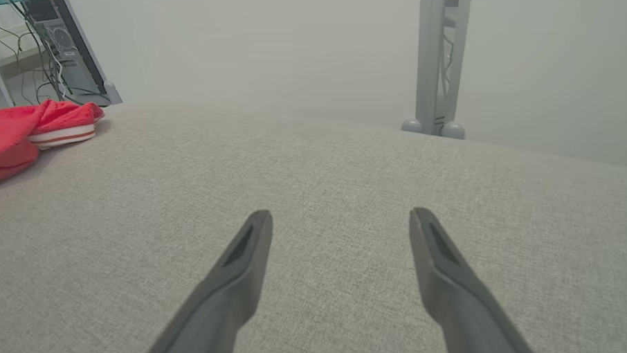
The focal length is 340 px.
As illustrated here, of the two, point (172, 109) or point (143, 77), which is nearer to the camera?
point (172, 109)

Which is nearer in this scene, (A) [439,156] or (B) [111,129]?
(A) [439,156]

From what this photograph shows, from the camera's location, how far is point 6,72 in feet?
7.051

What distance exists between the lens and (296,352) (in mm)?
174

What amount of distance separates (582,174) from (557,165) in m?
0.021

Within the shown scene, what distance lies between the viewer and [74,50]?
161.7 cm

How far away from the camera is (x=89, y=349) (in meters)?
0.196

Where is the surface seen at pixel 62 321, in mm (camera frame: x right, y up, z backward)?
(-157, -91, -214)

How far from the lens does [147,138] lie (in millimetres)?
422

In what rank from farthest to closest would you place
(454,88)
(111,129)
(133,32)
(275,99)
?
(133,32) > (275,99) > (454,88) > (111,129)

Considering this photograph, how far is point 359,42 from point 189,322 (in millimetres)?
622

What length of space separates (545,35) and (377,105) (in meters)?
0.297

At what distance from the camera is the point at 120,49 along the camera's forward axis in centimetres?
97.7

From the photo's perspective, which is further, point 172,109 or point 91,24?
point 91,24

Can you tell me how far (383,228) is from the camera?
0.237 meters

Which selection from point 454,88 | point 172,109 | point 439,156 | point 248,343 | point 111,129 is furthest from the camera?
point 454,88

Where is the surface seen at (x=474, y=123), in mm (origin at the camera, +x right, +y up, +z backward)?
(290, 96, -603)

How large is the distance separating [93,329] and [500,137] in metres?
0.622

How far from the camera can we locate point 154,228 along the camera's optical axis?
27.0 centimetres

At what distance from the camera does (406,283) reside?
19.7cm

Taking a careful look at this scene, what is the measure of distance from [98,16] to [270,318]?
105.2 centimetres

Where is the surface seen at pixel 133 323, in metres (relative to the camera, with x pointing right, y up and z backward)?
(-0.107, -0.088, -0.205)

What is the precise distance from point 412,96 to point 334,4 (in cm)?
21.2
